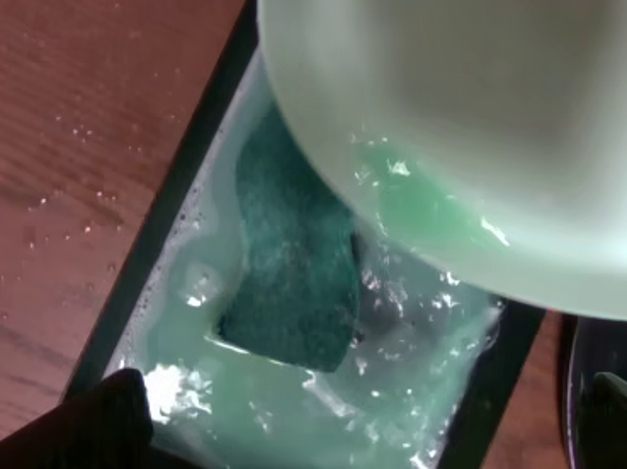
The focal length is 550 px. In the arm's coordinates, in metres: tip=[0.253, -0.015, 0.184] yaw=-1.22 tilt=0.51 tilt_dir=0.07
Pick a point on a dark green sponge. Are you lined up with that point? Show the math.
Dark green sponge: pixel (298, 267)
Where the gripper would land: (304, 284)
Offset right in the image ≈ -0.003 m
Offset up in the image ≈ 0.009 m
Image right, in the arm's axes = (cos(yaw), sin(yaw)) = (cos(-1.22), sin(-1.22)) = (0.344, -0.939)
Image up, in the arm's axes = (-sin(yaw), cos(yaw)) = (0.939, 0.344)
Move = offset right × image right + offset up × image up = -0.003 × (0.344, -0.939) + 0.009 × (0.939, 0.344) = (0.007, 0.006) m
New position = tip + move = (0.253, -0.015) + (0.007, 0.006) = (0.260, -0.009) m
Length of the move = √(0.007² + 0.006²) = 0.009 m
Lined up (within 0.02 m)? 0.009 < 0.02, so yes
